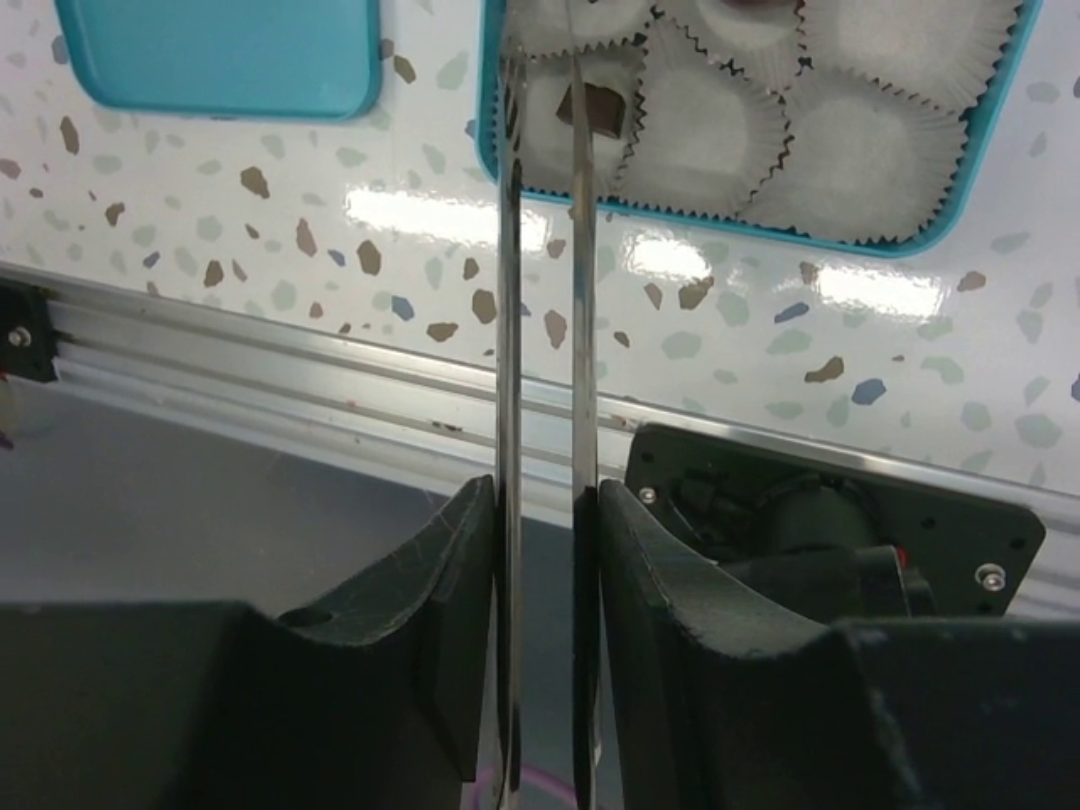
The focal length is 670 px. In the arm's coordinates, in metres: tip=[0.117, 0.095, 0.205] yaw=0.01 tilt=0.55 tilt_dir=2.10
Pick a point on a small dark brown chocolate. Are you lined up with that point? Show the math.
Small dark brown chocolate: pixel (604, 108)
Going straight down, the gripper lands at: (671, 298)
Error right in the picture ≈ -0.032 m
Error up in the picture ≈ 0.085 m
Picture right, in the arm's axes = (cos(yaw), sin(yaw)) = (cos(0.01), sin(0.01)) = (1.000, 0.010)
Picture up, in the arm's axes = (-sin(yaw), cos(yaw)) = (-0.010, 1.000)
Move = error right × picture right + error up × picture up = -0.032 × (1.000, 0.010) + 0.085 × (-0.010, 1.000) = (-0.033, 0.085) m
New position = tip + move = (0.117, 0.095) + (-0.033, 0.085) = (0.084, 0.180) m
Distance to move = √((-0.033)² + 0.085²) = 0.091 m
Lined up (within 0.02 m)? 0.091 ≥ 0.02, so no
